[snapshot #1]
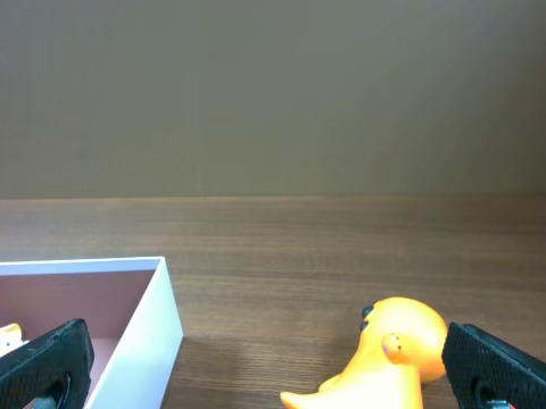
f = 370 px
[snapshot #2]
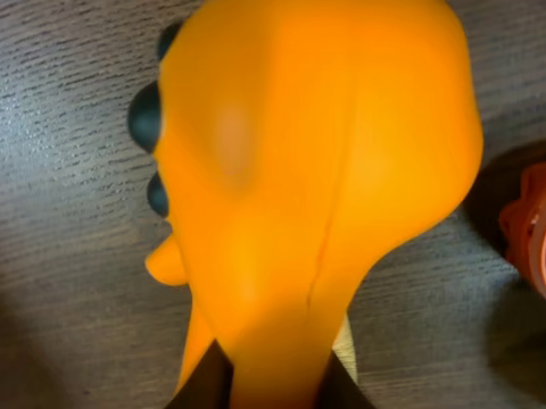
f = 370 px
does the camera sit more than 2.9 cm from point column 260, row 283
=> Yep.
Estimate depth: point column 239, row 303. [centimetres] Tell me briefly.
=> I'd estimate 6.6 cm.
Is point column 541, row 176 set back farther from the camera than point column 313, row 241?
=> Yep.
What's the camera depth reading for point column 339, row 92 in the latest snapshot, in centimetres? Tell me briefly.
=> About 6.0 cm from the camera.
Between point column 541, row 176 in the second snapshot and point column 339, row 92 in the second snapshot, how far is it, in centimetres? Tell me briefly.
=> It comes to 8.4 cm.
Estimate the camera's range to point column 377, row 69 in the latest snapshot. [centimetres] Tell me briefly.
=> About 6.1 cm from the camera.
